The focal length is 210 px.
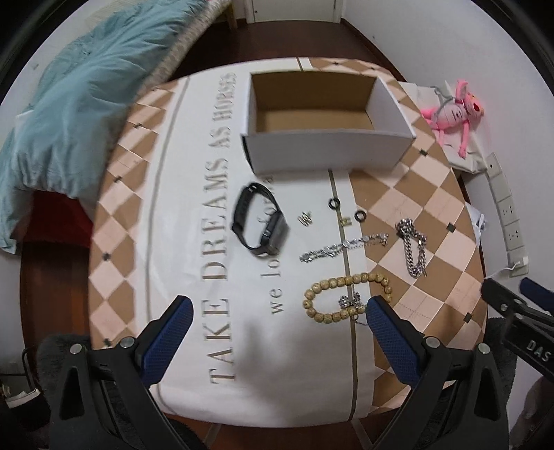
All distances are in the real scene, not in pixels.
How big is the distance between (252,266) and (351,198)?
0.439 feet

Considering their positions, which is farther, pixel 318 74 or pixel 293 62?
pixel 293 62

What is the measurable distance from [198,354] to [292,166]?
9.16 inches

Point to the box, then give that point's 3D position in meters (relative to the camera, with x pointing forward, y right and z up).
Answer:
(325,152), at (0.209, 0.050, 0.087)

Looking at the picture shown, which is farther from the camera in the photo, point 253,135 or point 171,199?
point 171,199

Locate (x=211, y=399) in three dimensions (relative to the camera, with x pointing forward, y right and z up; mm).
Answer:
(173, -74, -181)

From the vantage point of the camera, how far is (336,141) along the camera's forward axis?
19.0 cm

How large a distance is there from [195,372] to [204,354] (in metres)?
0.027

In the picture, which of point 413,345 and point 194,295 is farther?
point 194,295

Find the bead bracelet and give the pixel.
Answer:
(341, 294)

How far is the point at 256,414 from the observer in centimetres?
16.8

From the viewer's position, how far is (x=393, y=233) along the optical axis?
0.217 m

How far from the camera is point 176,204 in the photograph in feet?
0.779

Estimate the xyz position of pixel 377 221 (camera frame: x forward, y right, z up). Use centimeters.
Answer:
(22.2, 11.2, 1.6)

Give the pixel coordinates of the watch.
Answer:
[260, 220]

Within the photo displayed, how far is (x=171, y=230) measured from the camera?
0.748 ft

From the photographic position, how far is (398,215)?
0.733 feet

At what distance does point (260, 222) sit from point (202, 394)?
20.7cm

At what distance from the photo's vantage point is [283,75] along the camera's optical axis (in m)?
0.216

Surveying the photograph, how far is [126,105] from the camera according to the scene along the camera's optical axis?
296 mm
